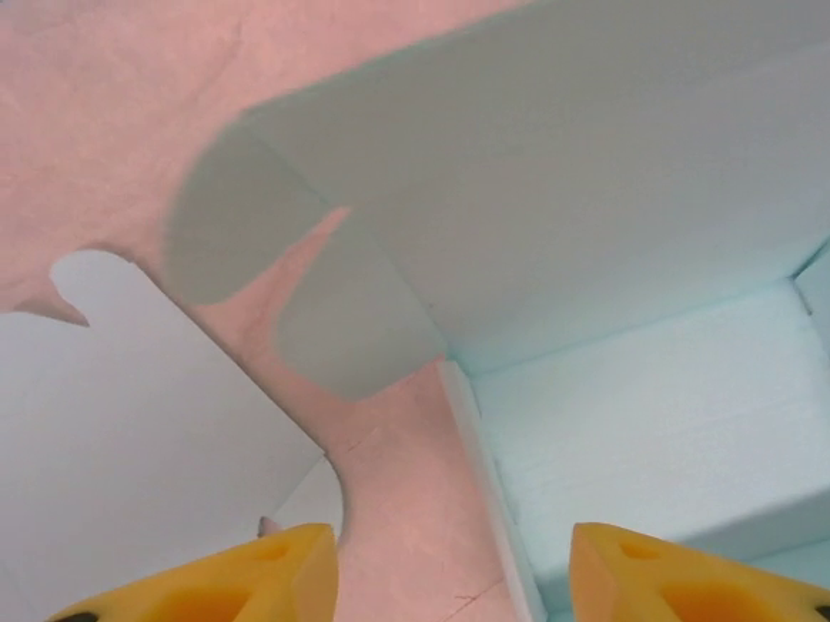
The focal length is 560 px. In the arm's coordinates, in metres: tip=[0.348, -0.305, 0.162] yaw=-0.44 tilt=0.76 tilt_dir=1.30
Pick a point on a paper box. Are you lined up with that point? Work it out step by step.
Paper box: at (606, 196)
Where the gripper would land if lowered vertically: (502, 530)
Gap right in the picture ≈ 0.034 m
Gap up in the picture ≈ 0.077 m
Picture right, in the arm's axes = (cos(yaw), sin(yaw)) = (cos(-0.44), sin(-0.44)) = (0.905, -0.426)
Picture up, in the arm's axes = (-sin(yaw), cos(yaw)) = (0.426, 0.905)
Move = gap right × picture right + gap up × picture up = 0.034 × (0.905, -0.426) + 0.077 × (0.426, 0.905) = (0.064, 0.055) m
Target = tip + move = (0.348, -0.305) + (0.064, 0.055) = (0.412, -0.250) m
Length of the move = √(0.064² + 0.055²) = 0.084 m
Lined up (within 0.02 m)? 0.084 ≥ 0.02, so no
